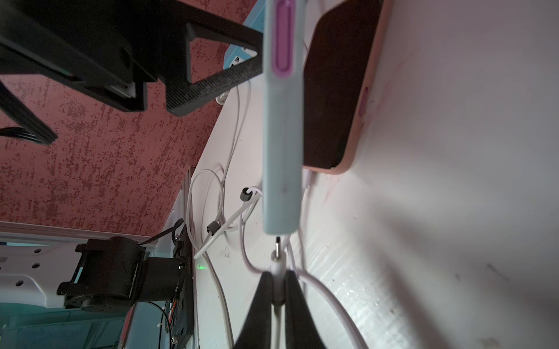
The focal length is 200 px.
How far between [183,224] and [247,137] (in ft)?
0.932

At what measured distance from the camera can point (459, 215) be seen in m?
0.090

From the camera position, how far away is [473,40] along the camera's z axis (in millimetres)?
103

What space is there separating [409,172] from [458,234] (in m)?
0.035

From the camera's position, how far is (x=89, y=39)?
0.069 metres

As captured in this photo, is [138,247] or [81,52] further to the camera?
[138,247]

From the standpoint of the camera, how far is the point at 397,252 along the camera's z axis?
106 mm

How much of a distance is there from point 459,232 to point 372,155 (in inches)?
2.33

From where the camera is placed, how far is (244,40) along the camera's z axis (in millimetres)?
124

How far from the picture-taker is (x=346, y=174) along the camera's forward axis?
0.144m

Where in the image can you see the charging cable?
[277, 266]

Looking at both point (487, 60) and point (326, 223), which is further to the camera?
point (326, 223)

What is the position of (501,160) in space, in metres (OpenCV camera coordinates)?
(0.096, -0.005, 0.084)

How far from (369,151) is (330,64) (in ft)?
0.283

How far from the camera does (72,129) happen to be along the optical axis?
0.455m

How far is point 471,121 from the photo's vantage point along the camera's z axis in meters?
0.095

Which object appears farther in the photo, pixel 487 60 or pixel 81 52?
pixel 487 60

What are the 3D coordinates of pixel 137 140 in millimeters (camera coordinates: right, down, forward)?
(-364, -78, 515)
